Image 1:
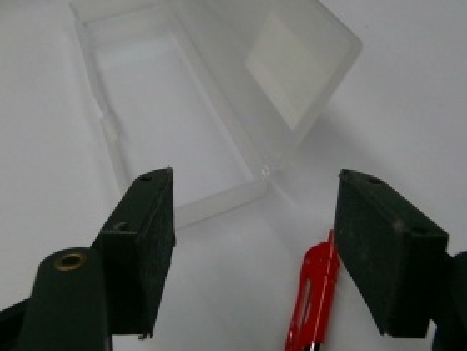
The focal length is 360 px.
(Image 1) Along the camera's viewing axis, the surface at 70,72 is 25.6 cm out.
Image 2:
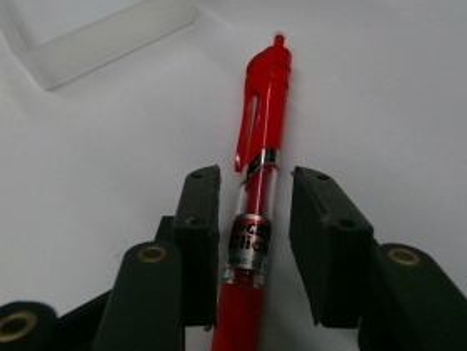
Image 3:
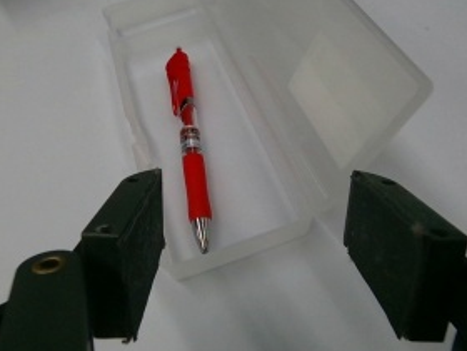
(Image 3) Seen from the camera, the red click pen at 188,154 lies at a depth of 19.5 cm.
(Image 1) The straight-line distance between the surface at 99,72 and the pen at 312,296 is 20.6 cm.
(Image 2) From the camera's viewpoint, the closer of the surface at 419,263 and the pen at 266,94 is the surface at 419,263.
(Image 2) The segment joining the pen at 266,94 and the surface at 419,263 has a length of 7.6 cm.
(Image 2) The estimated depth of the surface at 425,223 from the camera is 11.5 cm.
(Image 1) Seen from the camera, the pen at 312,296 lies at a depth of 15.6 cm.
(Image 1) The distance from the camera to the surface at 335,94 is 23.7 cm.
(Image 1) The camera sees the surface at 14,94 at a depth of 24.5 cm.
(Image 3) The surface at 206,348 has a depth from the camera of 15.6 cm.
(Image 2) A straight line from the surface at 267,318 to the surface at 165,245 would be 5.0 cm long.
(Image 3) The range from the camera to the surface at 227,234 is 18.2 cm.
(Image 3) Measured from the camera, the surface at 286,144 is 19.7 cm away.
